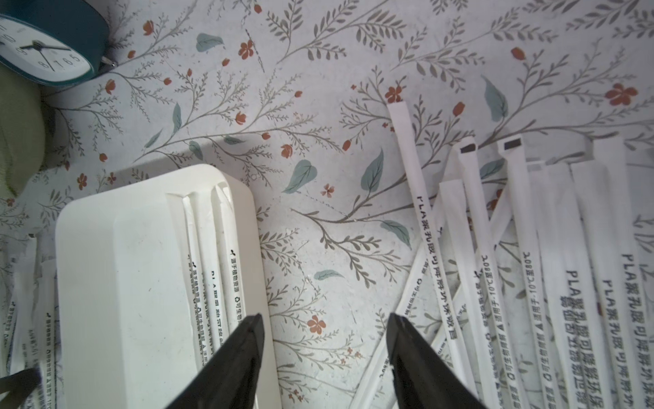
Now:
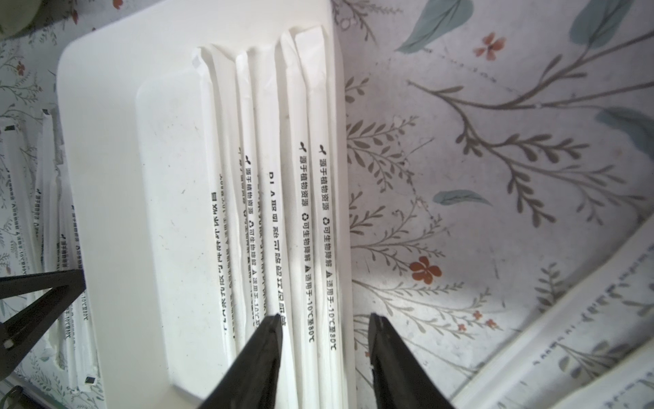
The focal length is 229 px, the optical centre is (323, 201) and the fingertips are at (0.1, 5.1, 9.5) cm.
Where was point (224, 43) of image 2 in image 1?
[178, 191]
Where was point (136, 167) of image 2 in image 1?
[112, 275]
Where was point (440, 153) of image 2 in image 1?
[313, 249]
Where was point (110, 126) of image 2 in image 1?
[94, 249]
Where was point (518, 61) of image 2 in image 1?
[341, 197]
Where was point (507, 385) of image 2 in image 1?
[370, 396]
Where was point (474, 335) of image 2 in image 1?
[350, 365]
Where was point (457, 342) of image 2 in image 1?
[342, 372]
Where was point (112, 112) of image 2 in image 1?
[97, 239]
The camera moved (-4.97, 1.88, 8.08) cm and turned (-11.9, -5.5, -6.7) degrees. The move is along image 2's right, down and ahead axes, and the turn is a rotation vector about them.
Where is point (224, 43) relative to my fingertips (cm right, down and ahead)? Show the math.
Match in image 1: (178, 191)
Lens distortion: small, but non-square pixels can throw off triangulation
Depth: about 13.3 cm
Right of the camera: about -5.7 cm
Down from the camera: about -8.6 cm
Offset = (right, down, depth) - fingertips = (-5.7, -8.6, 13.3) - (0.1, 5.1, 9.5) = (-5.8, -13.7, 3.8) cm
Between the fingers? no
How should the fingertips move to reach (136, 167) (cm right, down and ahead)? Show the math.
Match in image 1: (112, 275)
Lens distortion: small, but non-square pixels can throw off triangulation
Depth: about 17.4 cm
Right of the camera: about -14.3 cm
Down from the camera: about -2.4 cm
Offset = (right, down, depth) - fingertips = (-14.3, -2.4, 17.4) - (0.1, 5.1, 9.5) = (-14.4, -7.5, 7.9) cm
Between the fingers? no
